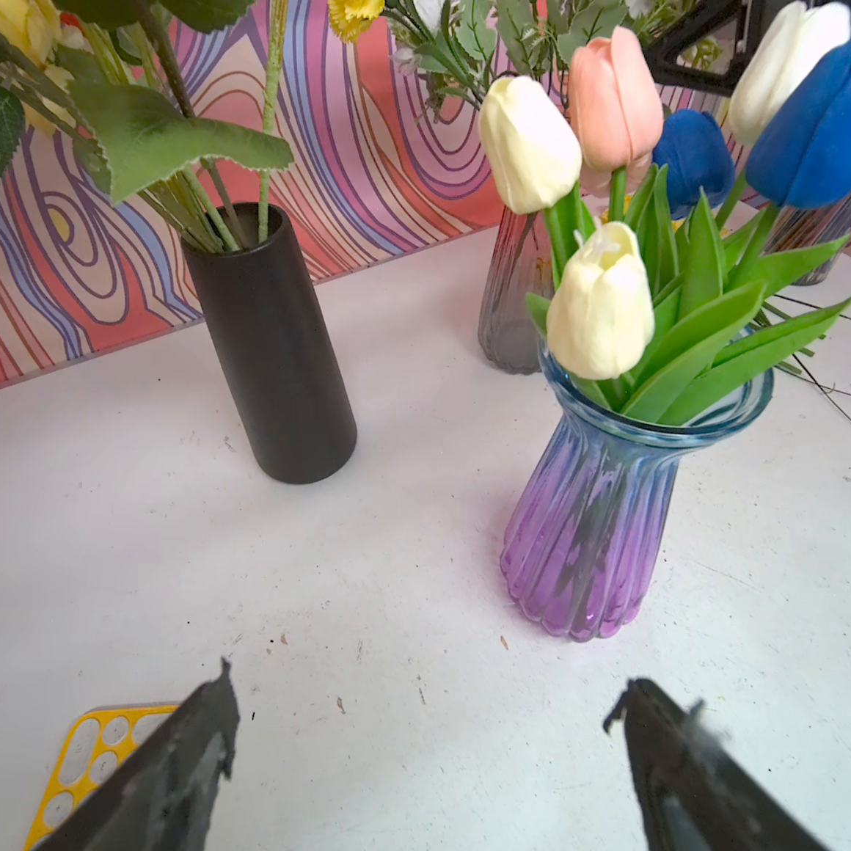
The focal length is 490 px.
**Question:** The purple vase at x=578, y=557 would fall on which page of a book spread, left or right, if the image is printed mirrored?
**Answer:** Left

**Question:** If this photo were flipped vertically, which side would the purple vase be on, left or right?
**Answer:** Right

